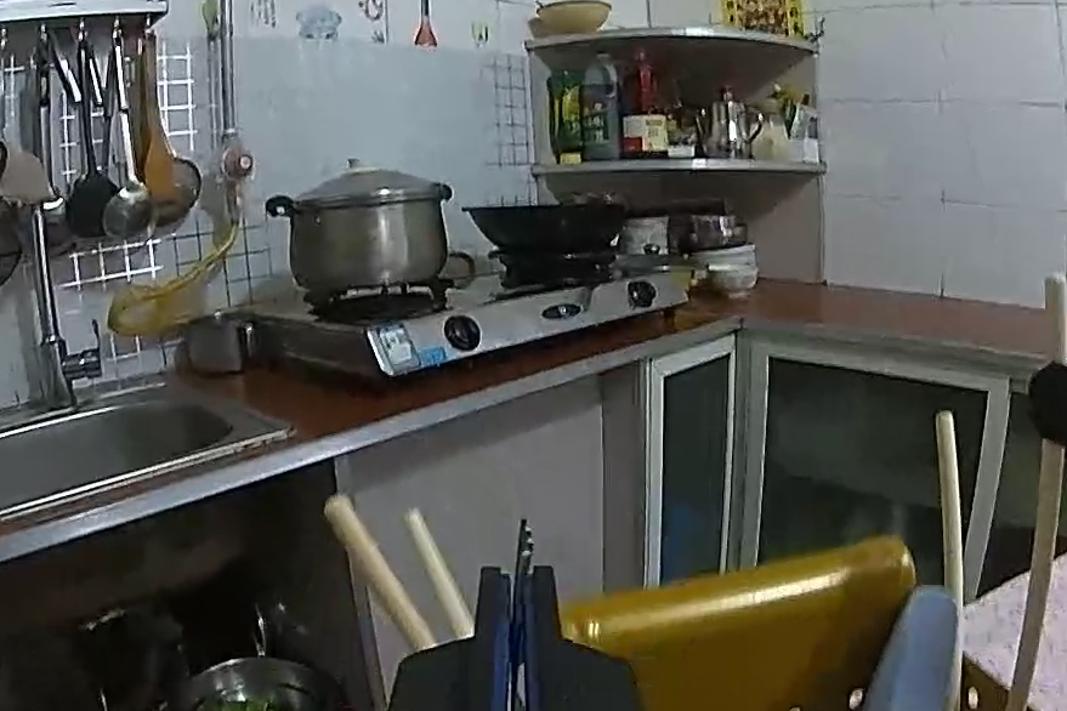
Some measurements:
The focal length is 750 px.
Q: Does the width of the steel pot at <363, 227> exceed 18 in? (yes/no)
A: No
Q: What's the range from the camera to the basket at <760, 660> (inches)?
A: It's about 7.3 in away.
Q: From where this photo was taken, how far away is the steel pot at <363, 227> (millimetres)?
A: About 1060 mm.
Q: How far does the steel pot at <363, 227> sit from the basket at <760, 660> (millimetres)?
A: Roughly 977 mm in a straight line.
